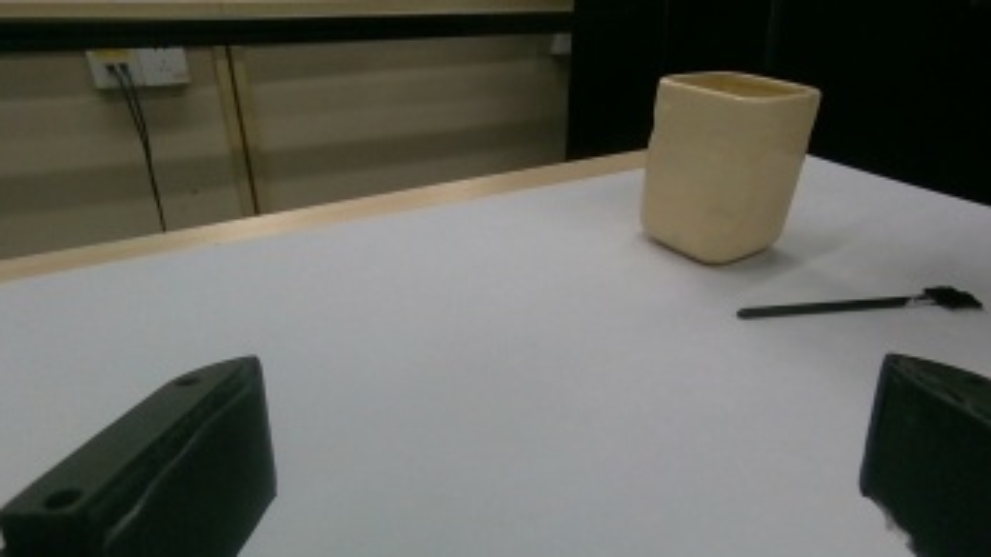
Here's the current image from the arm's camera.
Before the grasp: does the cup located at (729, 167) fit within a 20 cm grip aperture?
Yes.
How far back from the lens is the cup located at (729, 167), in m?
Roughly 0.379 m.
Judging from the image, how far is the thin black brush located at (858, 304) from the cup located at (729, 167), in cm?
11.4 cm or so.
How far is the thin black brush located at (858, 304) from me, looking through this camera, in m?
0.374 m or so.
